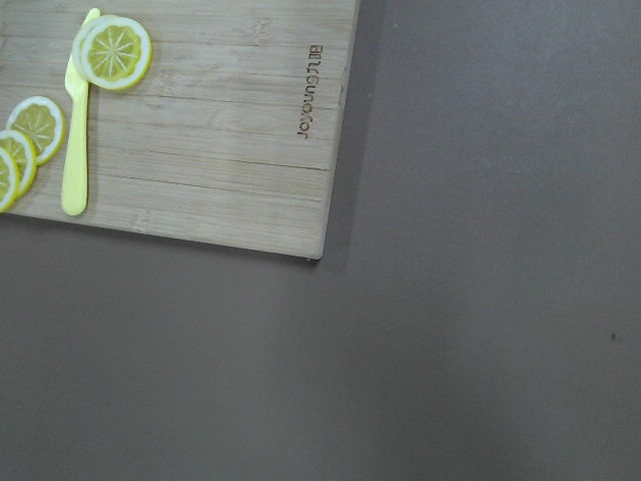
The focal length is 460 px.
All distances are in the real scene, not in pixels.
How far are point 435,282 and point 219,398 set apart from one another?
18.5 cm

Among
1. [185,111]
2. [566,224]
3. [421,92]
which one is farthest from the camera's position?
[185,111]

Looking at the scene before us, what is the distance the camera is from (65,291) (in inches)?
15.48

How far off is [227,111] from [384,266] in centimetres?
16.6

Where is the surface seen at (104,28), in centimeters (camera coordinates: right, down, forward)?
(-17.4, -16.9, 37.1)

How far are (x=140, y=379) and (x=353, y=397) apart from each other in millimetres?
172

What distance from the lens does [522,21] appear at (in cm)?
32.5

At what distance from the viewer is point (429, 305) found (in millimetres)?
326

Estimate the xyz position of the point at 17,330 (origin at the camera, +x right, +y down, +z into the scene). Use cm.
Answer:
(-26.5, 7.9, 40.1)

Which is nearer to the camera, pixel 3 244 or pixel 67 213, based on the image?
pixel 67 213

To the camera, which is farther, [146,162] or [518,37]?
[146,162]

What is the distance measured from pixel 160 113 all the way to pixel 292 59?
0.113 meters

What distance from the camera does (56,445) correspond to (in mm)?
384

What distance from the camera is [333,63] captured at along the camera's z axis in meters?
0.337

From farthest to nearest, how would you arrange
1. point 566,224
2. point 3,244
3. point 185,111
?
point 3,244, point 185,111, point 566,224

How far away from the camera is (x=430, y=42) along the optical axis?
33.9 cm

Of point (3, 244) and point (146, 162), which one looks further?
point (3, 244)

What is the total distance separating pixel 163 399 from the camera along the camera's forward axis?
36.6cm

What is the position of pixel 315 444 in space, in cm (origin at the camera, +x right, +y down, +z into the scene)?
(-0.4, 14.9, 33.6)

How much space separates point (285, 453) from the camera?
0.341 metres

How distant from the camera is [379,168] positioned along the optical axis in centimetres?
34.0

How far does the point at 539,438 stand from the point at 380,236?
6.67 inches

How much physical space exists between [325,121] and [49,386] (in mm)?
317
